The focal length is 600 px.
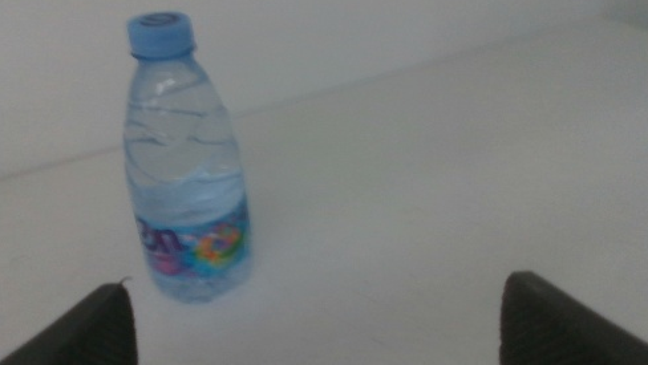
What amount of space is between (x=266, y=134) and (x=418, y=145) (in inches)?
5.32

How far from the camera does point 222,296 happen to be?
363 millimetres

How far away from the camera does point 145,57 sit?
284 mm

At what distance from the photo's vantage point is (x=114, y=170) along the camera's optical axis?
0.493 metres

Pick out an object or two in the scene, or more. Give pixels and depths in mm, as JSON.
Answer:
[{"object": "coloured label", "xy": [198, 246], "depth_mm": 330}]

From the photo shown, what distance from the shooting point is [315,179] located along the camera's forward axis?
1.541ft

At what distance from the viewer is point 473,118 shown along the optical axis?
1.797ft

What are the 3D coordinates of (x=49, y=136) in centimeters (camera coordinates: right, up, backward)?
(-22.7, 3.8, -49.1)

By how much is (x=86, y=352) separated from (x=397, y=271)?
0.297 meters

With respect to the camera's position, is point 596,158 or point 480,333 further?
point 596,158

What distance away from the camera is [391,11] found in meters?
0.597

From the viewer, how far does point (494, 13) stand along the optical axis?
2.191 ft

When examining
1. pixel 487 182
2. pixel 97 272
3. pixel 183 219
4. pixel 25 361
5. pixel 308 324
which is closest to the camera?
pixel 25 361

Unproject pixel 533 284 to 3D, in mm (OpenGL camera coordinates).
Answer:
(37, -18, -110)

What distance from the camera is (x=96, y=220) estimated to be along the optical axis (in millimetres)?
434

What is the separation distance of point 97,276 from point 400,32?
0.387m

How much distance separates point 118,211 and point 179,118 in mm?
175

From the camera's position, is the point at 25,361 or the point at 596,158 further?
the point at 596,158
